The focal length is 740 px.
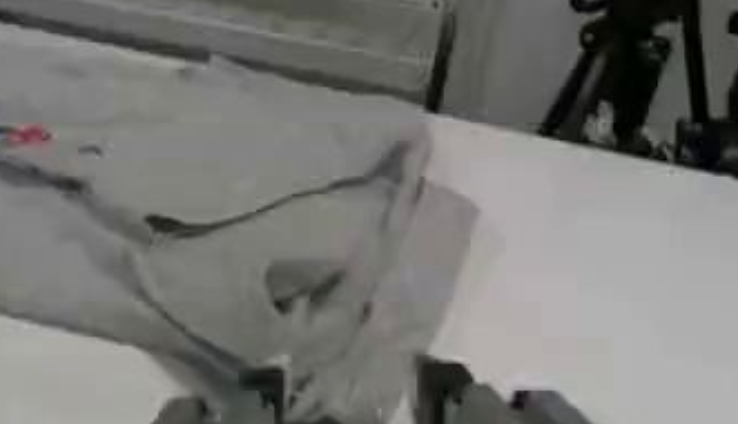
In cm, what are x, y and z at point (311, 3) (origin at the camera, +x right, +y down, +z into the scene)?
(-9.7, -34.2, 121.9)

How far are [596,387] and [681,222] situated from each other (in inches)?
8.00

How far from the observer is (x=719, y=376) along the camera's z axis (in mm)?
323

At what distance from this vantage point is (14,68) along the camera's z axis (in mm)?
522

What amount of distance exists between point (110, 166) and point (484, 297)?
0.209m

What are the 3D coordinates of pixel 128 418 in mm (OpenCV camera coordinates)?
(-81, 69, 243)

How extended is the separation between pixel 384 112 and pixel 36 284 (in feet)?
0.969

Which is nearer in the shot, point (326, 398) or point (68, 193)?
point (326, 398)

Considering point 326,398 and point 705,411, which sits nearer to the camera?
point 326,398

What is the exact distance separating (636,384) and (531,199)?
6.91 inches

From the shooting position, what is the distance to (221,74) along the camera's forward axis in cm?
56.4

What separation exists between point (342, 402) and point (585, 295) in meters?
0.164

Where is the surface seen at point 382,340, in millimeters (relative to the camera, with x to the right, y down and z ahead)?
(5, 51, 293)

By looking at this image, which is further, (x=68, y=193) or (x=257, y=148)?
(x=257, y=148)

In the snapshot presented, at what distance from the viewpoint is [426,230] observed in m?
0.382

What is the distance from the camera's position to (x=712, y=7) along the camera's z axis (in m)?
1.311

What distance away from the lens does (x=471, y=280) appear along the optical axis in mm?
361

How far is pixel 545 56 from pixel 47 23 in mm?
852

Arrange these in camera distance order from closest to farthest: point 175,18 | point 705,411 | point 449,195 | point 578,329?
point 705,411
point 578,329
point 449,195
point 175,18

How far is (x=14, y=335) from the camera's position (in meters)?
0.270

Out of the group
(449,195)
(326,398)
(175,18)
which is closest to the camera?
(326,398)

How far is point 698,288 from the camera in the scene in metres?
0.391

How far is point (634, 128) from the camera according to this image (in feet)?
3.142
